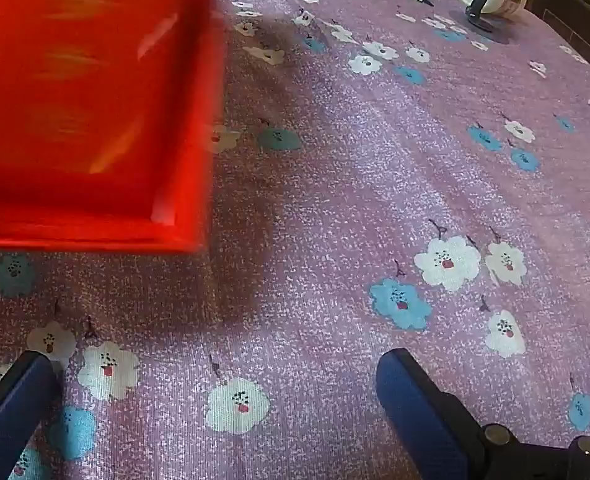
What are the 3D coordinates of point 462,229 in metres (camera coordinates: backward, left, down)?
(-0.162, -0.077, -0.005)

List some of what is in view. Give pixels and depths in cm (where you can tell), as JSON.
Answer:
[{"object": "purple flowered tablecloth", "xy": [357, 183], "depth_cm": 16.8}, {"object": "red box", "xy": [85, 47]}]

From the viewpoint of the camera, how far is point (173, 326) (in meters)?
0.115

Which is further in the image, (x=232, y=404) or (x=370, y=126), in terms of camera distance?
(x=370, y=126)

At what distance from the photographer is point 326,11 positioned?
0.291 metres

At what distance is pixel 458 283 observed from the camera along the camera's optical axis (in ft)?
0.473

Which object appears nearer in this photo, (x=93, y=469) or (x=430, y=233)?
(x=93, y=469)

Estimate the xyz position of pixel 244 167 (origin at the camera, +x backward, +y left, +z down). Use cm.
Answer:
(-16.3, 2.1, -3.2)

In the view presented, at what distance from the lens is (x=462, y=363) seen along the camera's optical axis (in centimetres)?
12.4

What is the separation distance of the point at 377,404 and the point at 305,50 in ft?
0.711

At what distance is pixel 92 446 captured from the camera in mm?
86

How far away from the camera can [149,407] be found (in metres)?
0.098

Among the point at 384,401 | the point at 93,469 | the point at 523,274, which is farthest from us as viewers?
the point at 523,274

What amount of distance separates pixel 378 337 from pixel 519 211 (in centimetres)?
11.6

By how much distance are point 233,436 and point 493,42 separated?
0.448 m

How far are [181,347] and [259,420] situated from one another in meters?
0.033

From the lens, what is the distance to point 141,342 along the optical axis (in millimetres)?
109

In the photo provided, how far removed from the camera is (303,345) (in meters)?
0.120
